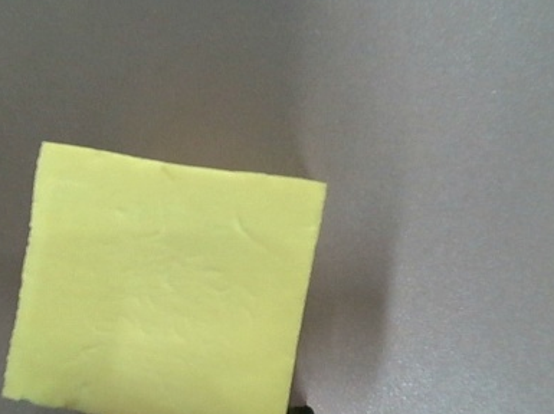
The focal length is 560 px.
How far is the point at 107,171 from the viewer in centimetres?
11.9

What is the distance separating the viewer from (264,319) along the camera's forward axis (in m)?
0.12

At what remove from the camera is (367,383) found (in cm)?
17.6

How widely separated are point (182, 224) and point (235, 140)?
6.6cm

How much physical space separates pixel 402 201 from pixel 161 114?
0.268ft

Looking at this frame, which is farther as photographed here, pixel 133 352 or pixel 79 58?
pixel 79 58

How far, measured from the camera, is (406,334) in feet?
0.58

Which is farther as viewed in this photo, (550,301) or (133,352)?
(550,301)

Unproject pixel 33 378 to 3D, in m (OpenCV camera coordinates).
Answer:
(-0.054, 0.038, 0.118)

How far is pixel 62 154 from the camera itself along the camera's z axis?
0.12m

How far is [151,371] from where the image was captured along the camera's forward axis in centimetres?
11.7

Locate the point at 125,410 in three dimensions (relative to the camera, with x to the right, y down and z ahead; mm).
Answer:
(-33, 44, 117)

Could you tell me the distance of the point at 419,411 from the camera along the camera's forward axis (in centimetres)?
17.6

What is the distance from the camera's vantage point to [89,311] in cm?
11.8

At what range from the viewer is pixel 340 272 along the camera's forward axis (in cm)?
17.7

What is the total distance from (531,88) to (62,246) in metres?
0.14

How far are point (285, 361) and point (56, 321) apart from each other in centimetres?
5.1

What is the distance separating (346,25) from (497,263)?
0.09 meters

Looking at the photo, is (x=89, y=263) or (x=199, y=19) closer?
(x=89, y=263)

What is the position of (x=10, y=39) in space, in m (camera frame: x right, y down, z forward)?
(-0.089, -0.056, 0.182)

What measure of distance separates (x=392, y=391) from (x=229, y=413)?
78mm
